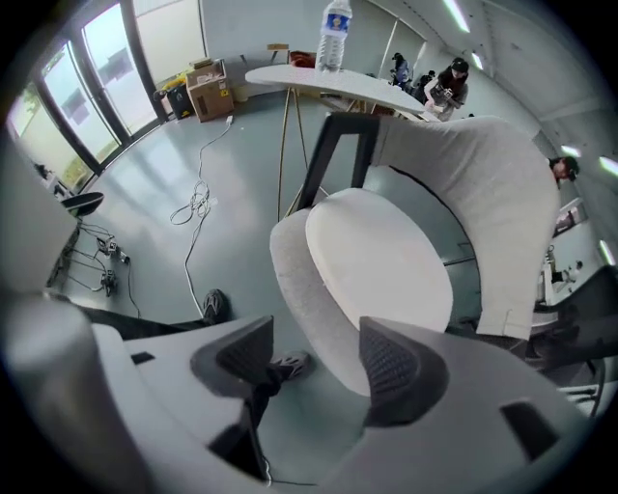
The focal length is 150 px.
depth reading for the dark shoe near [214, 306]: 555 mm
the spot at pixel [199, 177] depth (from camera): 919 mm
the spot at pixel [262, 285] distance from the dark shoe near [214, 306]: 243 mm
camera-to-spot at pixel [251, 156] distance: 1010 mm
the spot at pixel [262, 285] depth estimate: 678 mm
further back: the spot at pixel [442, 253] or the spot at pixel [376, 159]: the spot at pixel [442, 253]
